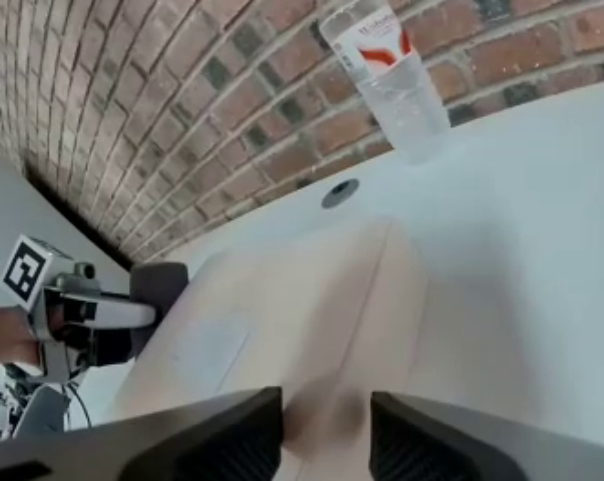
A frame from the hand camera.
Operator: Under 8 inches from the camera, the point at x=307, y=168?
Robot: No
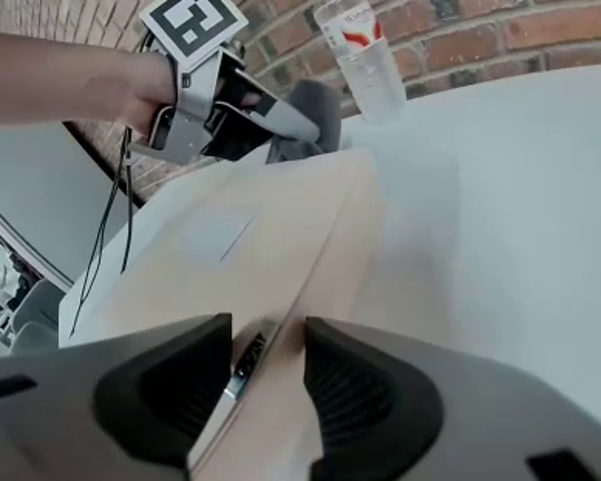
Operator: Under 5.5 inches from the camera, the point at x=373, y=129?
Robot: No
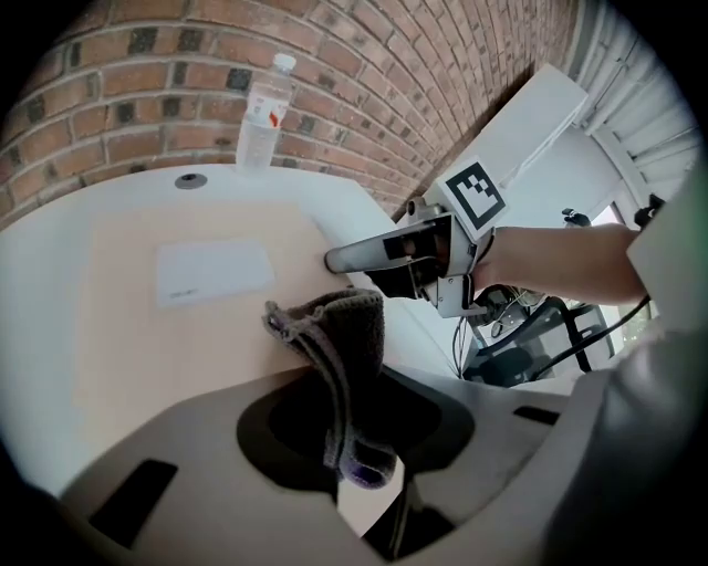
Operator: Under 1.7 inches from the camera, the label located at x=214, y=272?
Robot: No
